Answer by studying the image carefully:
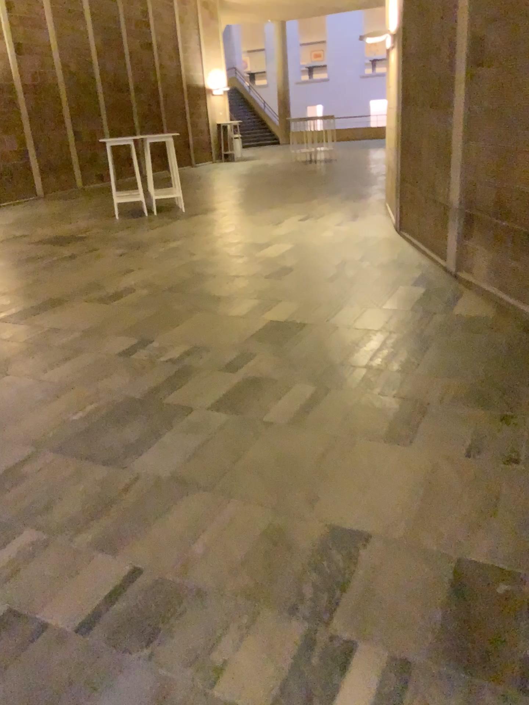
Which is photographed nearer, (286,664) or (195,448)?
(286,664)

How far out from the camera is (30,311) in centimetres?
483

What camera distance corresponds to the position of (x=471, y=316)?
4066mm

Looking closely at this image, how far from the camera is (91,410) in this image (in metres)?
3.12

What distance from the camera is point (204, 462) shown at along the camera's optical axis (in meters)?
2.58

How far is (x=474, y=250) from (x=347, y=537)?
3109 mm

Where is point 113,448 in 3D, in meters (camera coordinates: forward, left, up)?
(2.73, 0.70, -0.49)

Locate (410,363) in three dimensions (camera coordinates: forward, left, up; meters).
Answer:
(3.43, -0.87, -0.11)

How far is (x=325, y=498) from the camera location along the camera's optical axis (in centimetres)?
229

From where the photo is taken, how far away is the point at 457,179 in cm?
467

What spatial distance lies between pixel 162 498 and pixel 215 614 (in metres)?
0.66

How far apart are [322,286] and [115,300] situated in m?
1.75

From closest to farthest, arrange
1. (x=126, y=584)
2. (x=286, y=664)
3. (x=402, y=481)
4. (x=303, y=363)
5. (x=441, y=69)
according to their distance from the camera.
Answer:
(x=286, y=664) → (x=126, y=584) → (x=402, y=481) → (x=303, y=363) → (x=441, y=69)

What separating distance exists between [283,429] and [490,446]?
93 cm

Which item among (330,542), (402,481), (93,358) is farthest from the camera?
(93,358)

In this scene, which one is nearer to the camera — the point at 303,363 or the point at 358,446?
the point at 358,446

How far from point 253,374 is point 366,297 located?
1541 millimetres

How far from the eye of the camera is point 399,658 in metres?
1.59

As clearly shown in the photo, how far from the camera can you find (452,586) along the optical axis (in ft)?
5.98

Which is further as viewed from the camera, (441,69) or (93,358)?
(441,69)

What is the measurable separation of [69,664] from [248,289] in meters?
3.60

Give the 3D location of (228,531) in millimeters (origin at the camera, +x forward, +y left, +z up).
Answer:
(2141, 127, -686)

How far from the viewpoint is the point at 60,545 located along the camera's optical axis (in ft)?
6.95
